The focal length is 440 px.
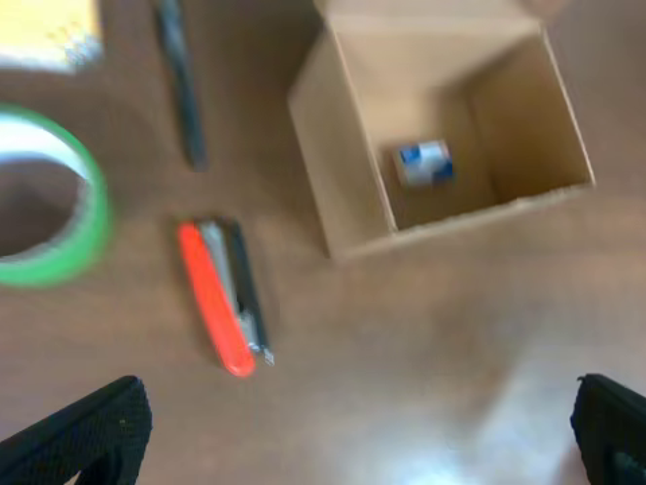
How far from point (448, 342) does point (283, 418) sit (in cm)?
15.0

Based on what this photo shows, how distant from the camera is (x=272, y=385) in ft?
1.017

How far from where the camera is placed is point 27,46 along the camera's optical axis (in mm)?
286

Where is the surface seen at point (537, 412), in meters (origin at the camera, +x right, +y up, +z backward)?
(0.197, -0.156, -0.380)

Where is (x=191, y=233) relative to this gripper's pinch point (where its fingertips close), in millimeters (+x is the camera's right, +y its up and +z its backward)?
(-93, 40, -198)

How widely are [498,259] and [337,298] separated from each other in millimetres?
167

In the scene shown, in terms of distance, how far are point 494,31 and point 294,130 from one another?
172 mm

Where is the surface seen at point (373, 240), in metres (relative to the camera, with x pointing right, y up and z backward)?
(0.032, 0.001, -0.270)

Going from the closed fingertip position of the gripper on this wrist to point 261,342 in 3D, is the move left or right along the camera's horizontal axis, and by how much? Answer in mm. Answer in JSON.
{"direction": "left", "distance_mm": 49}

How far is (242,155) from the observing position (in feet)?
1.101

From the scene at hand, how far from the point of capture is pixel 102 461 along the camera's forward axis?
0.085 meters

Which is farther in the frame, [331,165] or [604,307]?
[604,307]

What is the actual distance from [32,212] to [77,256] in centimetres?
4.6

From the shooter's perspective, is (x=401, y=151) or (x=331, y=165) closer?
(x=331, y=165)

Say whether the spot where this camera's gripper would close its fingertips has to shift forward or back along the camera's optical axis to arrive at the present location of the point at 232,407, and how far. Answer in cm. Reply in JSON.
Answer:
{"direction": "forward", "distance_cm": 20.4}

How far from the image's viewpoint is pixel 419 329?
356mm

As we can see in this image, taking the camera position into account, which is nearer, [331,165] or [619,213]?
[331,165]

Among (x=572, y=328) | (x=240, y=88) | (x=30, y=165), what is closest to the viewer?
(x=30, y=165)

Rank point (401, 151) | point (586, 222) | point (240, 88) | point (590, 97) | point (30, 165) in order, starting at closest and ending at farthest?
point (30, 165), point (240, 88), point (401, 151), point (586, 222), point (590, 97)

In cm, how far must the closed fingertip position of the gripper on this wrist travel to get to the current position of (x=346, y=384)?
24.4

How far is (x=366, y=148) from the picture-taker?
254 millimetres

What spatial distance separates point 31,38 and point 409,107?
0.918ft

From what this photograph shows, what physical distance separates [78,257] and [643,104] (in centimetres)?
64.5

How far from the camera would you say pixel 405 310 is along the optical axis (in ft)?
1.165

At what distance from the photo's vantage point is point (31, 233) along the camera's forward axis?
282 mm

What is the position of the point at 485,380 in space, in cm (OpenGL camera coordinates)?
(14.2, -12.0, -36.8)

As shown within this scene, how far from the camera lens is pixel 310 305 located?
1.082 ft
